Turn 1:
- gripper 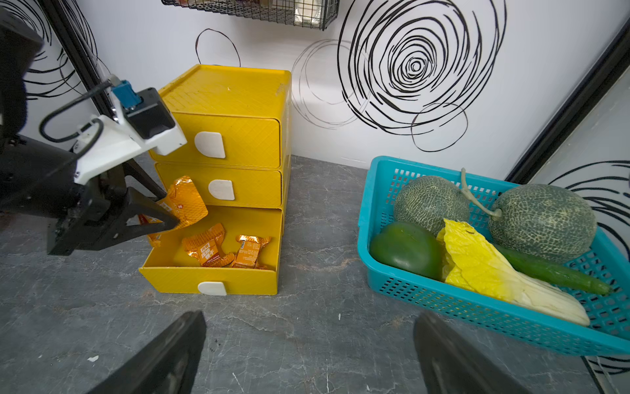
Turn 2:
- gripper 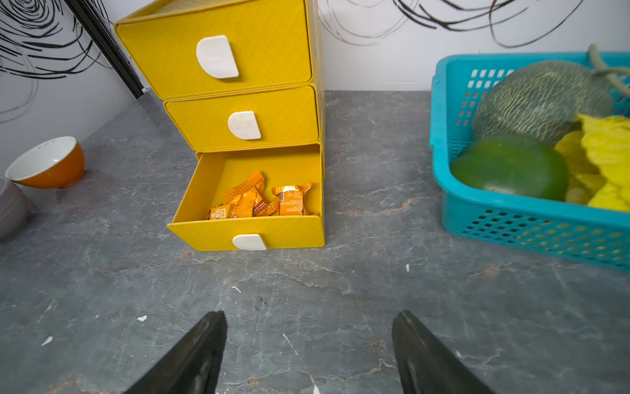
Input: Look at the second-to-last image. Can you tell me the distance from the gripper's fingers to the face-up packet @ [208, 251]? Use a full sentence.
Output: The distance separating the face-up packet @ [208, 251] from the fingertips is 32.1 centimetres.
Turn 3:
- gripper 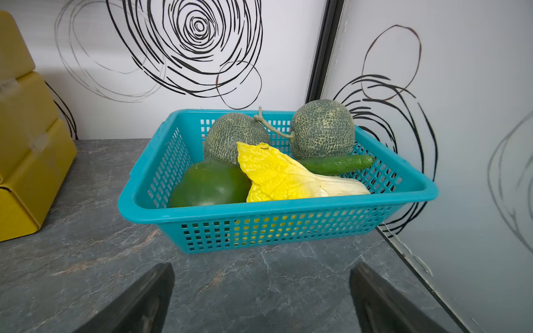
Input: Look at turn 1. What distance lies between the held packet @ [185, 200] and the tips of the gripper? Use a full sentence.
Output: Measured at the fingertips, my distance to the held packet @ [185, 200] is 25.7 centimetres.
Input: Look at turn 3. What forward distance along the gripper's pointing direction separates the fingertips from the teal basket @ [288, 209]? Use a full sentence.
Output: Looking down the gripper's axis, the fingertips are behind the teal basket @ [288, 209] by 7.7 centimetres.
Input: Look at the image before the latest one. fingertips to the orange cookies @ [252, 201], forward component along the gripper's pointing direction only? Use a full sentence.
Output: Along the gripper's pointing direction, the orange cookies @ [252, 201] lie ahead of the fingertips by 21.6 centimetres.
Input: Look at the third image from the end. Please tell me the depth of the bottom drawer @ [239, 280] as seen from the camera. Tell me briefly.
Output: The depth of the bottom drawer @ [239, 280] is 31.6 centimetres.
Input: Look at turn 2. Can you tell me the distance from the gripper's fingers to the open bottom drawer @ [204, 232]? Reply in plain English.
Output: Distance from the fingertips to the open bottom drawer @ [204, 232]: 21.4 centimetres.
